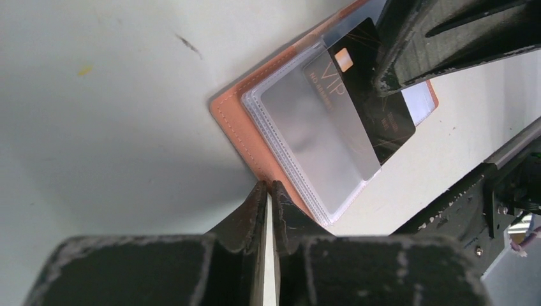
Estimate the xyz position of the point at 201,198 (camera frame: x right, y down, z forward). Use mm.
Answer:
(-35, 22, 136)

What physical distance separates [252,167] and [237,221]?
0.057 m

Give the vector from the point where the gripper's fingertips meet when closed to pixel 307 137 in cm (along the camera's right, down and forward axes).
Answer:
(2.1, -2.7, 0.2)

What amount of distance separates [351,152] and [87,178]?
0.137 meters

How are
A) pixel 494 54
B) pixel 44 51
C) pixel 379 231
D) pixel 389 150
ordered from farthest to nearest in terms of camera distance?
pixel 379 231, pixel 389 150, pixel 494 54, pixel 44 51

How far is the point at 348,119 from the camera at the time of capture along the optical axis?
6.41 inches

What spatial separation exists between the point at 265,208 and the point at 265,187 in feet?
0.047

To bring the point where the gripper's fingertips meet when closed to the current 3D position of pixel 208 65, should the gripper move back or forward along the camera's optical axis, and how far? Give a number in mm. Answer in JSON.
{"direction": "back", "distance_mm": 19}

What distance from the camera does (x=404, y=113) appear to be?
179 millimetres

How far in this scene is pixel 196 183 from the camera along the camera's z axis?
134 mm

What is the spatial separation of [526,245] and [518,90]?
21.4 cm

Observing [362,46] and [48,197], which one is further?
[362,46]

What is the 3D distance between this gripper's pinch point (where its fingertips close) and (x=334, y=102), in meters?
0.061

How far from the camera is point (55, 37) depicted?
0.100 metres

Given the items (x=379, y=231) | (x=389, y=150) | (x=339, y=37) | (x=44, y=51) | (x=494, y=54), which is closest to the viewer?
(x=44, y=51)

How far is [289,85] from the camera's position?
0.142 m

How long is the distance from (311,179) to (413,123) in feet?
0.281

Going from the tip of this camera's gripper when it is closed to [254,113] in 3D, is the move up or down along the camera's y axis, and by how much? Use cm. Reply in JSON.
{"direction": "up", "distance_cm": 3.8}

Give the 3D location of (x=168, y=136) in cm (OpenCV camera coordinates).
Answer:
(-4.7, -0.8, 12.5)

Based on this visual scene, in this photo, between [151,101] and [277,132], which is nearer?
[151,101]

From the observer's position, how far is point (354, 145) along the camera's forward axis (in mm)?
168

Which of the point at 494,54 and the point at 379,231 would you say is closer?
the point at 494,54

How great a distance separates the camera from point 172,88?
0.123 metres

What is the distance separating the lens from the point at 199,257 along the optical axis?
1.28 inches

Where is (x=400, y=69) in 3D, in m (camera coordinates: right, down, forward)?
(0.067, -0.044, 0.141)

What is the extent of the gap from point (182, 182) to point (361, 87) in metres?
0.115

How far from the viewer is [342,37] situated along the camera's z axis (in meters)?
0.154
